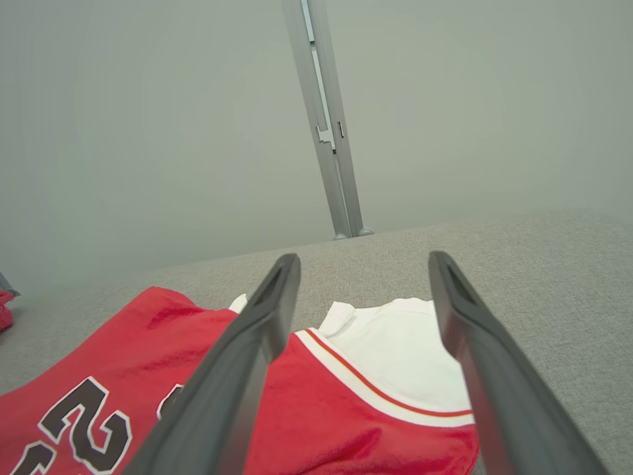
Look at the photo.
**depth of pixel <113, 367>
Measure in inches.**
10.5 inches

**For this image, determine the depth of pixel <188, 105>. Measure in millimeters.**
716 millimeters

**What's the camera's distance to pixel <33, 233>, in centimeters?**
90.2 centimeters

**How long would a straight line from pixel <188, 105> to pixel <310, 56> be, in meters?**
0.279 meters

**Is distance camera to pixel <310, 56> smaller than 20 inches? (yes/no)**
no

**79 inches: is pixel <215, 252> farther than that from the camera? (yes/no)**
no

